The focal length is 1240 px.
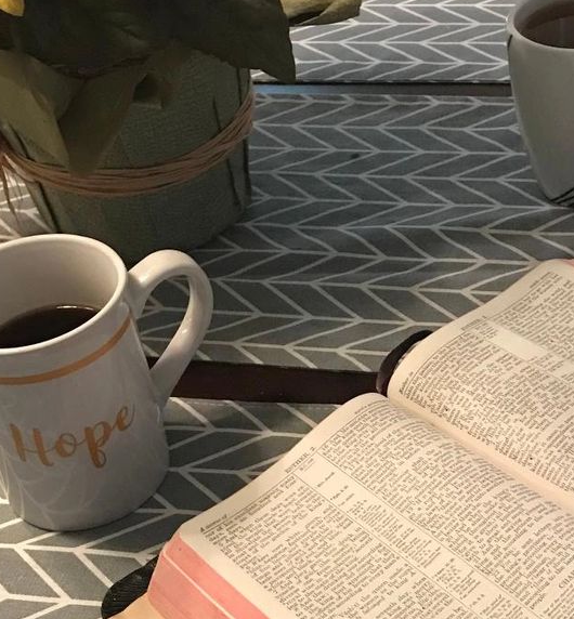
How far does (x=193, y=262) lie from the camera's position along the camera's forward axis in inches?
26.0

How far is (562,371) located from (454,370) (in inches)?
2.3

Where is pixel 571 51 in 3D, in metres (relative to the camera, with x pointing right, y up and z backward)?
(0.18, 0.16, -0.76)

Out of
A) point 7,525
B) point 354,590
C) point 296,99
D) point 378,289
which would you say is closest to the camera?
point 354,590

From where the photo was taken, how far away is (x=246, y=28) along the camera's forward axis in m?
0.64

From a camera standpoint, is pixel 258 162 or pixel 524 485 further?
pixel 258 162

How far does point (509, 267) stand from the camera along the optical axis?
31.2 inches

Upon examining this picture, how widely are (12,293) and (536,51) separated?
1.17 feet

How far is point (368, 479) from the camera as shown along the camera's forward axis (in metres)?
0.62

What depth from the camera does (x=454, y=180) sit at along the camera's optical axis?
0.88 m

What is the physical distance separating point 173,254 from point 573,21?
1.14 feet

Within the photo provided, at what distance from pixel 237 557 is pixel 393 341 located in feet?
0.67

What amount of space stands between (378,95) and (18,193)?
287 mm

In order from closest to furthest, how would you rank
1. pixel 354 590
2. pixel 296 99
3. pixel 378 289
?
pixel 354 590 → pixel 378 289 → pixel 296 99

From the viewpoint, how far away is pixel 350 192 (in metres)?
0.89

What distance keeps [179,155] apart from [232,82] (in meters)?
0.06

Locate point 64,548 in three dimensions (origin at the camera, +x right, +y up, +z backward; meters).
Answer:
(-0.12, -0.12, -0.66)

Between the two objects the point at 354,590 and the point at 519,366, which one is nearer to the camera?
the point at 354,590

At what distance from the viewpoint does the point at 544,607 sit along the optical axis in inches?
21.5

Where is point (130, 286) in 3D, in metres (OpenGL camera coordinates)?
(-0.08, 0.01, -0.64)

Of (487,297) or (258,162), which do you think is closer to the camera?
(487,297)

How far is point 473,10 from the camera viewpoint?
1.06 meters

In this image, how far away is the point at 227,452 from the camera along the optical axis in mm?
693
